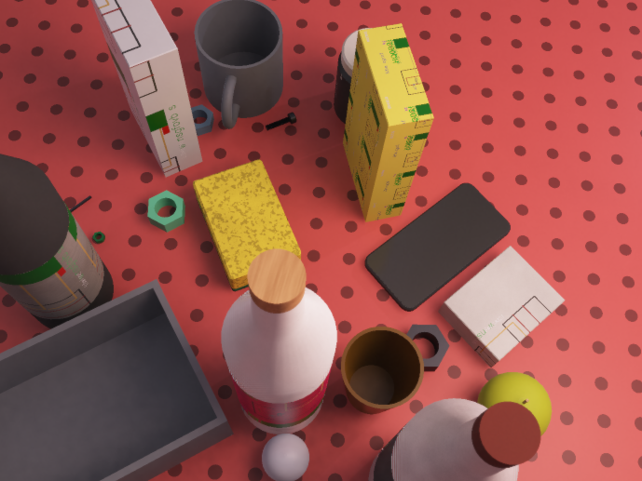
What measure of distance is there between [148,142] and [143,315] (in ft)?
0.604

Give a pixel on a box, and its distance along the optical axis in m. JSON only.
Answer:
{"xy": [385, 121], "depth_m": 0.562}

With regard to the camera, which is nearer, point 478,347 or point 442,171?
point 478,347

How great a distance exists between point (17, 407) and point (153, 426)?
118 mm

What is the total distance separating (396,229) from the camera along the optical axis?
2.360 ft

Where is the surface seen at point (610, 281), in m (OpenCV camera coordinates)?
(0.282, 0.040, 0.707)

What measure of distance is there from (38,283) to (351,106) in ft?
1.016

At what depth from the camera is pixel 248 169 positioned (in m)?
0.697

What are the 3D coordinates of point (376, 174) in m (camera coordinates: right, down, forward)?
(0.048, -0.057, 0.628)

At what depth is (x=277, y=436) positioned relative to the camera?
0.609m

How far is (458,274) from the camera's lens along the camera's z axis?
0.703 metres

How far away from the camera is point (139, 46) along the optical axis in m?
0.572

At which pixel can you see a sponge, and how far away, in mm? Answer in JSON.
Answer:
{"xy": [243, 218], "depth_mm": 677}

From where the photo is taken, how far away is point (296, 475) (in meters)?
0.598

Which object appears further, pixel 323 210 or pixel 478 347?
pixel 323 210

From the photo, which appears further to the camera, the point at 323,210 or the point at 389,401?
the point at 323,210

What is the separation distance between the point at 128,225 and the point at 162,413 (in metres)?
0.186

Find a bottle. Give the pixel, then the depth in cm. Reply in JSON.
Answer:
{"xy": [453, 463], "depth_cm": 40.6}

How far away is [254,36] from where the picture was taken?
30.00 inches

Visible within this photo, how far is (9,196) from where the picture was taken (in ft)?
1.559
